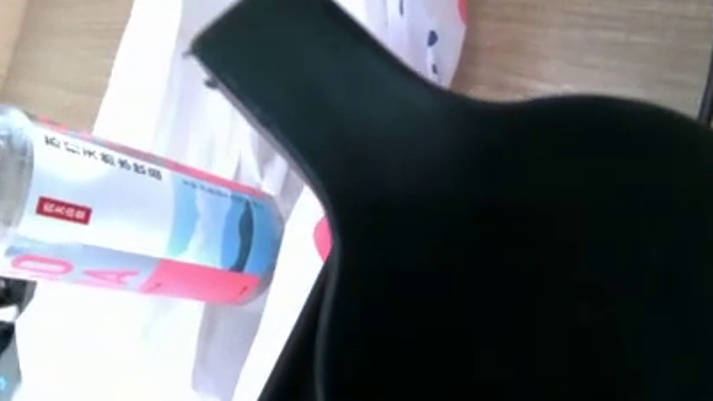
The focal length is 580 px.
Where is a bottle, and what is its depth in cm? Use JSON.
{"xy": [36, 203], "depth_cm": 18.0}
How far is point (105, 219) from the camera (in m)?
0.196
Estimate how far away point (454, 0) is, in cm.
24.3
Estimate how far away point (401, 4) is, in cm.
21.5
